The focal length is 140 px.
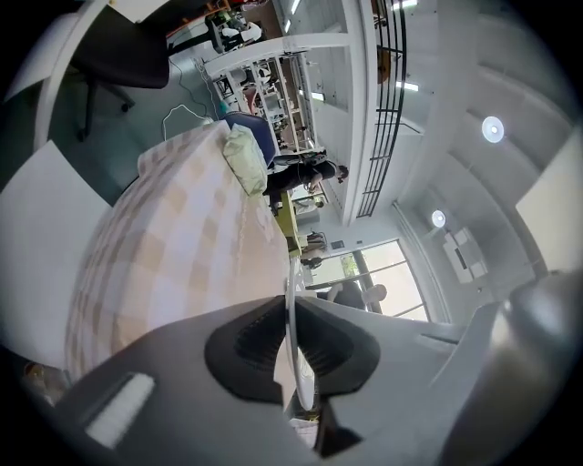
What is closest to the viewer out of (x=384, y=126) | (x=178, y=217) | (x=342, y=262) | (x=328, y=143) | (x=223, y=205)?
(x=178, y=217)

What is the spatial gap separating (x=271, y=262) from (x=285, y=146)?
3.054 metres

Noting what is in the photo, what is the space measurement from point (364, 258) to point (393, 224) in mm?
1892

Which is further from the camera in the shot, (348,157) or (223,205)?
(348,157)

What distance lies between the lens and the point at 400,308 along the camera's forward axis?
333.2 centimetres

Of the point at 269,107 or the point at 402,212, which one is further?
the point at 402,212

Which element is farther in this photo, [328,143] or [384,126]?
[328,143]

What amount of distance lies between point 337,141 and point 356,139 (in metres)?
0.882

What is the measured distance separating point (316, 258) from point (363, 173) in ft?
9.333

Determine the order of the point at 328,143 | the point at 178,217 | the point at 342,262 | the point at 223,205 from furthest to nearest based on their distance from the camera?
1. the point at 342,262
2. the point at 328,143
3. the point at 223,205
4. the point at 178,217

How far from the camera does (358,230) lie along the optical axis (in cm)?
486.5

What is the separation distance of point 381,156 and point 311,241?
334.9cm

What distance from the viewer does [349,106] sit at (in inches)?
81.59

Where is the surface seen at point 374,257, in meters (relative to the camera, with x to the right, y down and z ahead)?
(2.928, 0.941, 4.380)

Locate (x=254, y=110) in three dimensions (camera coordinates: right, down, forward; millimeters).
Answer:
(-712, -2314, 2107)

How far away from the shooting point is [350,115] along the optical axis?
219.0 cm

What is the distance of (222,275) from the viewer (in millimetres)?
186

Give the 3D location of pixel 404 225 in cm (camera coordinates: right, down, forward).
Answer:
(414.5, -19.3, 426.4)

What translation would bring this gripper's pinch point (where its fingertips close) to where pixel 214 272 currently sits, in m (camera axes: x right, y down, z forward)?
(-0.113, 0.004, 0.060)

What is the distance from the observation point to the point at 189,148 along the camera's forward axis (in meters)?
0.181

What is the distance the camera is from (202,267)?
15.0cm

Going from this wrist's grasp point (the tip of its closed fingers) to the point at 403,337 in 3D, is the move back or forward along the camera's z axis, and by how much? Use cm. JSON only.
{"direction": "back", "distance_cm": 6.9}

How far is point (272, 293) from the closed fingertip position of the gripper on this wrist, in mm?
300

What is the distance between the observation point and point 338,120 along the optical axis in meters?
2.769

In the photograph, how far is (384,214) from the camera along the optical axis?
4947 mm

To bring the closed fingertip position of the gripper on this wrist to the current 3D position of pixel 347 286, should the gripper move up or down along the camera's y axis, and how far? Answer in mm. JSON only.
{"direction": "down", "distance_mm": 617}

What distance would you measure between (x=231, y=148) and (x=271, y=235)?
33.9 centimetres
